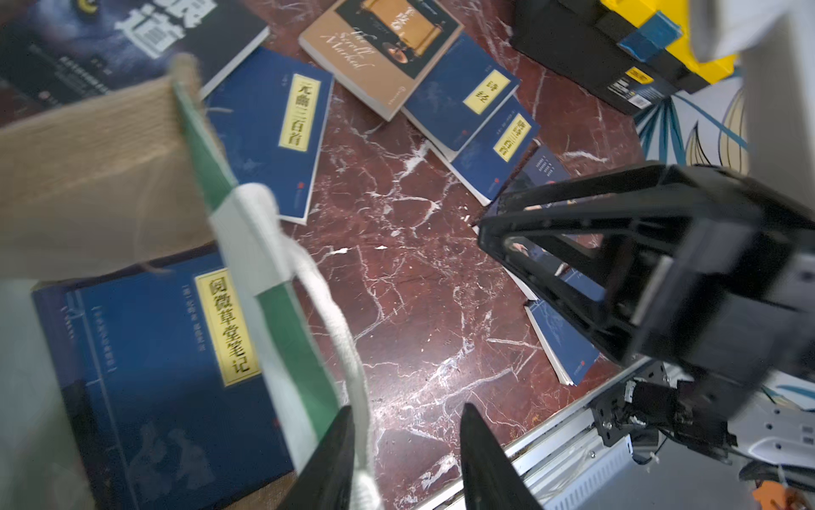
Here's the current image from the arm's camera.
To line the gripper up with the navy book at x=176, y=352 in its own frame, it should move 19.3 cm to the left and 8.9 cm down.
